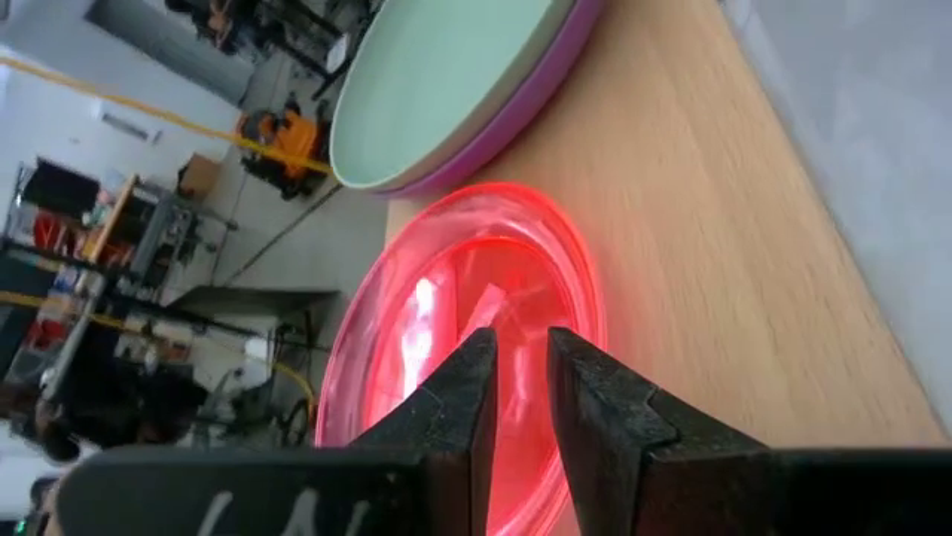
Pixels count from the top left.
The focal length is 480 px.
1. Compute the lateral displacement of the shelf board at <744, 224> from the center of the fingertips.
5.7 centimeters right
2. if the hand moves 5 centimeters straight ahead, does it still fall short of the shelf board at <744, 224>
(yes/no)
no
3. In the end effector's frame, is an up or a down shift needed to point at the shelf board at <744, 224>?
up
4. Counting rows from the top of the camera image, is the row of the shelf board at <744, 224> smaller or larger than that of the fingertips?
smaller
